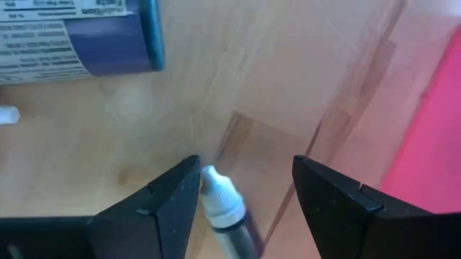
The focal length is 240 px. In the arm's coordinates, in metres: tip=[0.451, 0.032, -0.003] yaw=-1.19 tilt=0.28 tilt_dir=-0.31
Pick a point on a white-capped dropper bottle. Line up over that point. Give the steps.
White-capped dropper bottle: at (223, 205)
Going straight down, the gripper lands at: (249, 166)
Error right in the image ≈ -0.014 m
Error up in the image ≈ -0.015 m
Image right, in the arm's axes = (cos(yaw), sin(yaw)) = (cos(-1.19), sin(-1.19)) = (0.372, -0.928)
Image up, in the arm's axes = (-sin(yaw), cos(yaw)) = (0.928, 0.372)
Move = error right × image right + error up × image up = -0.014 × (0.372, -0.928) + (-0.015) × (0.928, 0.372) = (-0.019, 0.007) m
Goal = tip + move = (0.451, 0.032) + (-0.019, 0.007) = (0.432, 0.039) m
Distance to move = √((-0.019)² + 0.007²) = 0.02025 m
Lined up before moving (within 0.02 m)? 0.02025 ≥ 0.02, so no
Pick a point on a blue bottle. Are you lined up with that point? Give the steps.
Blue bottle: at (78, 36)
Going straight down, the gripper lands at: (249, 166)
Error right in the image ≈ -0.058 m
Error up in the image ≈ 0.050 m
Image right, in the arm's axes = (cos(yaw), sin(yaw)) = (cos(-1.19), sin(-1.19)) = (0.372, -0.928)
Image up, in the arm's axes = (-sin(yaw), cos(yaw)) = (0.928, 0.372)
Move = error right × image right + error up × image up = -0.058 × (0.372, -0.928) + 0.050 × (0.928, 0.372) = (0.025, 0.072) m
Goal = tip + move = (0.451, 0.032) + (0.025, 0.072) = (0.476, 0.104) m
Distance to move = √(0.025² + 0.072²) = 0.076 m
Lined up (within 0.02 m)? 0.076 ≥ 0.02, so no
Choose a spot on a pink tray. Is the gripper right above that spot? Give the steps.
Pink tray: at (432, 137)
Going straight down, the gripper lands at: (249, 166)
Error right in the image ≈ 0.111 m
Error up in the image ≈ 0.011 m
Image right, in the arm's axes = (cos(yaw), sin(yaw)) = (cos(-1.19), sin(-1.19)) = (0.372, -0.928)
Image up, in the arm's axes = (-sin(yaw), cos(yaw)) = (0.928, 0.372)
Move = error right × image right + error up × image up = 0.111 × (0.372, -0.928) + 0.011 × (0.928, 0.372) = (0.052, -0.099) m
Goal = tip + move = (0.451, 0.032) + (0.052, -0.099) = (0.503, -0.067) m
Distance to move = √(0.052² + (-0.099)²) = 0.112 m
Lined up (within 0.02 m)? 0.112 ≥ 0.02, so no
